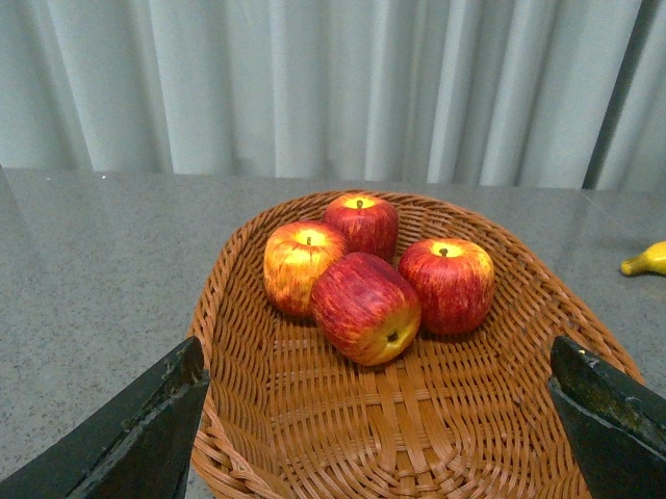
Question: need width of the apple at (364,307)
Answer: Approx. 7.4 centimeters

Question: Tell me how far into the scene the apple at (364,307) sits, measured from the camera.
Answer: Approx. 25.4 centimeters

